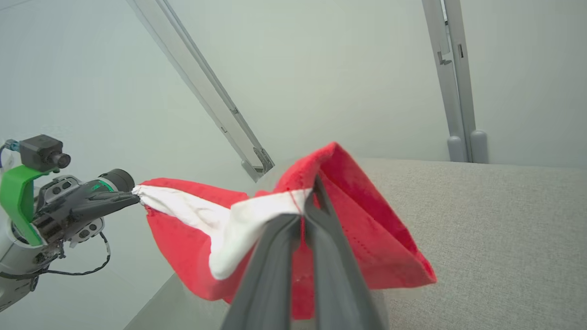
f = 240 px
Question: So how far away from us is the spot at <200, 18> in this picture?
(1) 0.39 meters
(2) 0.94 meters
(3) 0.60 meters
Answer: 2

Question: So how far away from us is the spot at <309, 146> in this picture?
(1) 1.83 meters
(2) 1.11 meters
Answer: 2

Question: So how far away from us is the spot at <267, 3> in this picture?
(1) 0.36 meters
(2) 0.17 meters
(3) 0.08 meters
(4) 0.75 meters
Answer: 4

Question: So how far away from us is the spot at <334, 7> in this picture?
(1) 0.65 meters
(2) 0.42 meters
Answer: 1

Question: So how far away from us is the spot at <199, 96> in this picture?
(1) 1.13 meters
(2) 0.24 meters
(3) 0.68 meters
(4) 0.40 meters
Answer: 1

